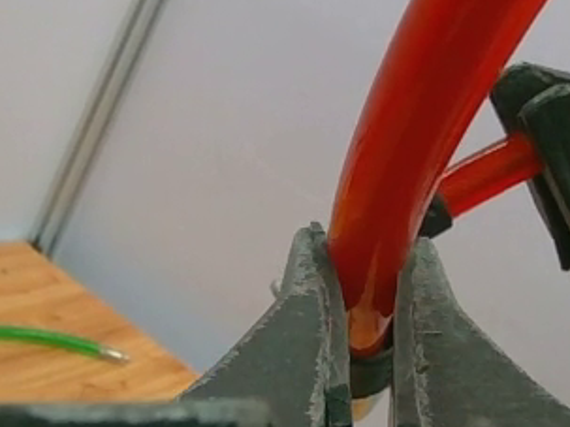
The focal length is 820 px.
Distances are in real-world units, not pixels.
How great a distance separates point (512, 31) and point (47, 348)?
0.855m

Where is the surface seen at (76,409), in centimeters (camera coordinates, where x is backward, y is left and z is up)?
(-3.8, 0.9, -0.9)

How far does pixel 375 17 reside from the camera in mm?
902

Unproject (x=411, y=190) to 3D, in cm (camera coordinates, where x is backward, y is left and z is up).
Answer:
(-10.6, -1.7, 0.3)

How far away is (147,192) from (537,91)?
2.922ft

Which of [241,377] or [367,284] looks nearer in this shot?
[241,377]

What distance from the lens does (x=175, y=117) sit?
1.037 meters

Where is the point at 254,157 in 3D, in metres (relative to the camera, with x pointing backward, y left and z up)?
(-0.985, 0.034, 0.069)

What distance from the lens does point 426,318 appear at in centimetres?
10.2

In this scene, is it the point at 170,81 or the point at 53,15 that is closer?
the point at 53,15

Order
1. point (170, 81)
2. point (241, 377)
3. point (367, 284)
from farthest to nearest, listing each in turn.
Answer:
point (170, 81)
point (367, 284)
point (241, 377)

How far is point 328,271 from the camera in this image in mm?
120

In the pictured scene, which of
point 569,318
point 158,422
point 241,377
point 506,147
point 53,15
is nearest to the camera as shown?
point 158,422

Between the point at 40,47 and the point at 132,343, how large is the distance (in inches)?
13.87

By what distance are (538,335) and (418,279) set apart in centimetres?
76.8

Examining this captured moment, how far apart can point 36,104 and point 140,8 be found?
173 mm

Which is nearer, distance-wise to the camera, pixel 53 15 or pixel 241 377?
pixel 241 377

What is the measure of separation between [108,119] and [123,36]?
109 mm

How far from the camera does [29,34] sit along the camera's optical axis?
0.929 meters

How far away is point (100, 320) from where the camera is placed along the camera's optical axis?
0.978 m

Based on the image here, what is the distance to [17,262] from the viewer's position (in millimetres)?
1020

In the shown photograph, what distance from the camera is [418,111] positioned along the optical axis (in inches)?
3.81

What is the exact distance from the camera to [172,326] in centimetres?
104.8
